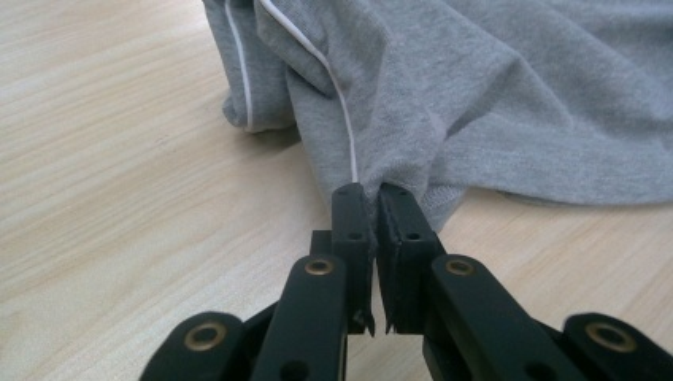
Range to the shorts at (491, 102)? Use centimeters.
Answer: 17.3 centimeters
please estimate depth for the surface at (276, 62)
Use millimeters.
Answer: 156 millimeters
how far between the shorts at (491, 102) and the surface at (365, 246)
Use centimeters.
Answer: 13.1 centimeters
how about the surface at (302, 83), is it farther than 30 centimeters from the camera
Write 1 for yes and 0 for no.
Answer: 0
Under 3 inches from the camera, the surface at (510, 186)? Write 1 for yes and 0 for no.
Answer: 0
